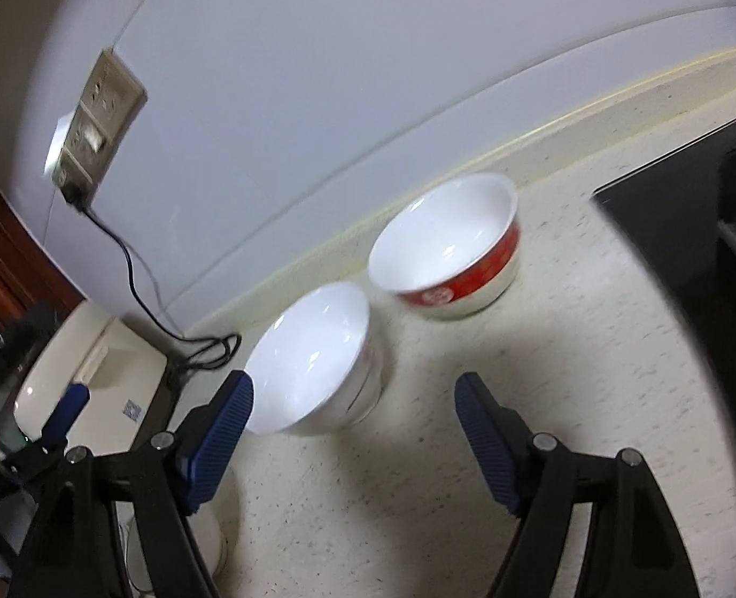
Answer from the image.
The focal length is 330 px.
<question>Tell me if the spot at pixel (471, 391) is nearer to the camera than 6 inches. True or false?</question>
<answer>true</answer>
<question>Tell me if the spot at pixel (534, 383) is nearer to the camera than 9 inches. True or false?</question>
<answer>true</answer>
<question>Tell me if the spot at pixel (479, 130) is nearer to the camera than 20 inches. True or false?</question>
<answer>true</answer>
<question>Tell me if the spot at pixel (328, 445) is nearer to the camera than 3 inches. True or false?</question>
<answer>false</answer>
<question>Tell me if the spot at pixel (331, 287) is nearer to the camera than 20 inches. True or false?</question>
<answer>true</answer>
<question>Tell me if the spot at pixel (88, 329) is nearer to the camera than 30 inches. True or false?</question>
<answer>true</answer>
